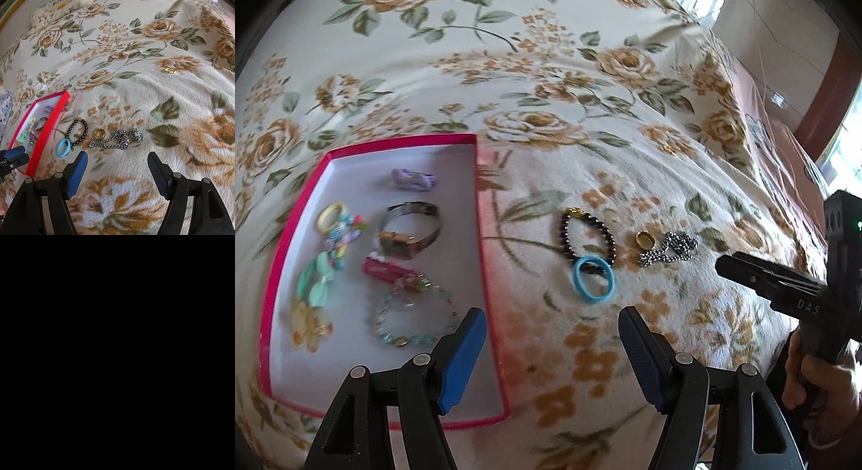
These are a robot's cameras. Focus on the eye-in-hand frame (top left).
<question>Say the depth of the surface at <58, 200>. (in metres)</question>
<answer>0.046 m</answer>
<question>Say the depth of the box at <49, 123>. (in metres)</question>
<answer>0.265 m</answer>
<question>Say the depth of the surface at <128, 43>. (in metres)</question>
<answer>0.444 m</answer>
